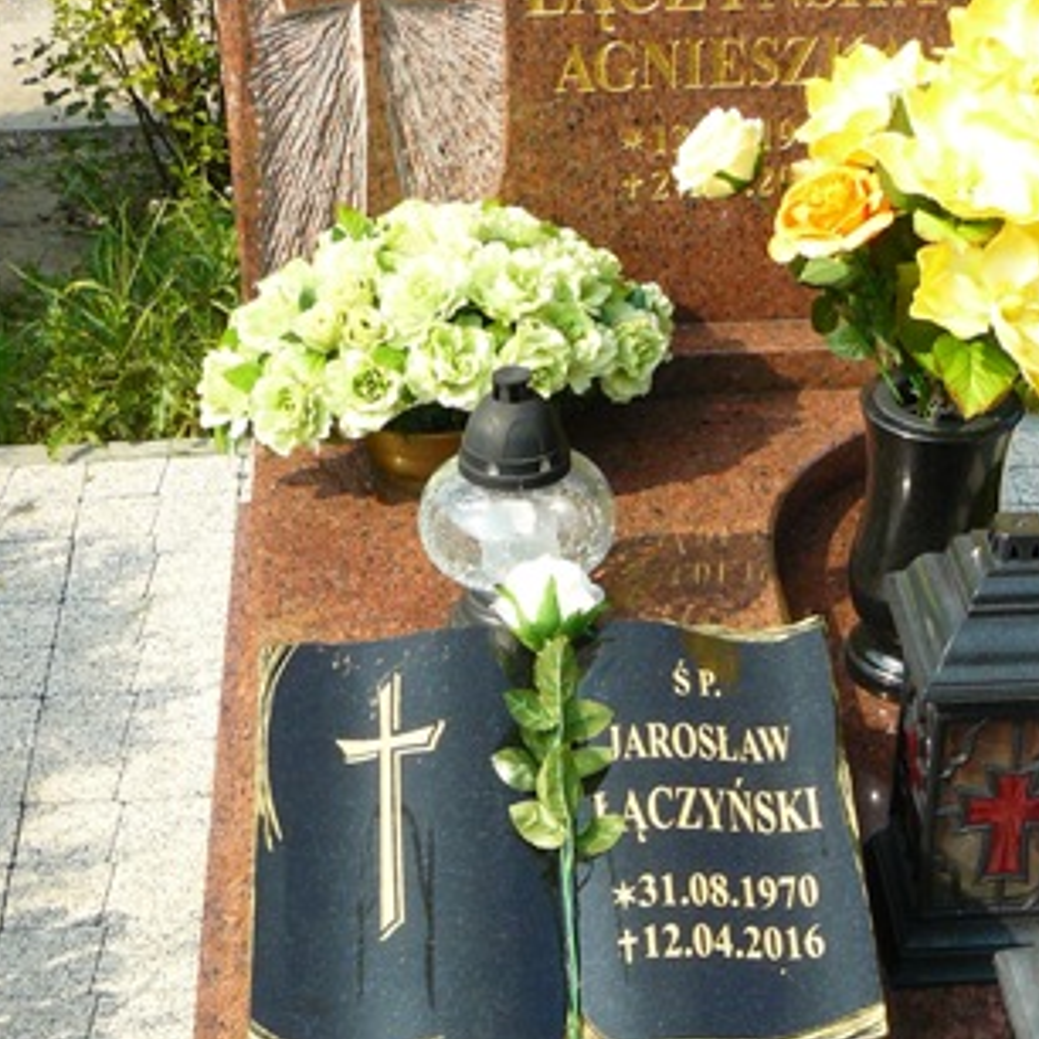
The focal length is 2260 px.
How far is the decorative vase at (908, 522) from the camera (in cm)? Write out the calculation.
Endpoints: (940, 414), (894, 695)
Actual size: about 27.6 cm
Size in pixels = sqrt((940 - 894)^2 + (695 - 414)^2) = 285 px
Depth = focal length * actual size / size in pixels = 2260 * 27.6 / 285 = 218.9 cm
